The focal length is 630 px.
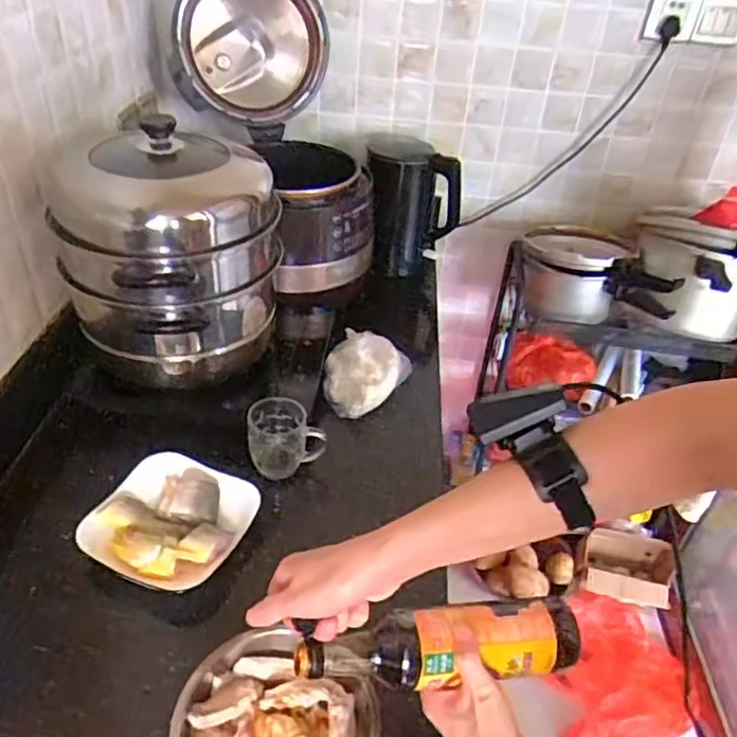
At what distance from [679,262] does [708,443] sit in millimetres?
881

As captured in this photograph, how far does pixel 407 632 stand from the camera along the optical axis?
1.706 feet

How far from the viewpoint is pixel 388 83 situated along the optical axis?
131.0cm

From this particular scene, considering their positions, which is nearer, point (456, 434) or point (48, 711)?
point (48, 711)

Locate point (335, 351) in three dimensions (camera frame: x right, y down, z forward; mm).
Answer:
(-53, -28, 1010)

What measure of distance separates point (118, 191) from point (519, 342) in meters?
0.938

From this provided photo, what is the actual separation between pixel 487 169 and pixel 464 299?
334 mm

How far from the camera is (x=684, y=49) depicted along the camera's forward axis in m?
1.182

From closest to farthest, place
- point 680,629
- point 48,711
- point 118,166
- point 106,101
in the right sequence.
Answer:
point 48,711 → point 118,166 → point 106,101 → point 680,629

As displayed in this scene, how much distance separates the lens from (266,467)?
0.851 meters

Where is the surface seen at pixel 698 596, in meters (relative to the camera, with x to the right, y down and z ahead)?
(0.832, 0.576, 1.603)

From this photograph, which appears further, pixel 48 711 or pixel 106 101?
pixel 106 101

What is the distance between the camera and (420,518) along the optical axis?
1.488 feet

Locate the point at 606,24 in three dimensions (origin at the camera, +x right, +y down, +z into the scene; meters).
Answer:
(0.443, -0.641, 1.186)

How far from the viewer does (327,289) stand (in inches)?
43.34

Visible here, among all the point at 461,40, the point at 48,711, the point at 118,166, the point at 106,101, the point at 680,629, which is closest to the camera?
the point at 48,711

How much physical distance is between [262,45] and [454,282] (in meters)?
0.677

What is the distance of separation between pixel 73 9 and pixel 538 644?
104.4 centimetres

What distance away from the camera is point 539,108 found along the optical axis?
1280mm

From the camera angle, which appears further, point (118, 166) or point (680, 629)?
point (680, 629)

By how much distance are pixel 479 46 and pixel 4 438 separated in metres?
1.061

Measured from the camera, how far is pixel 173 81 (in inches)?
45.43

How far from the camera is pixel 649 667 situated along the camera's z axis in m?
1.492
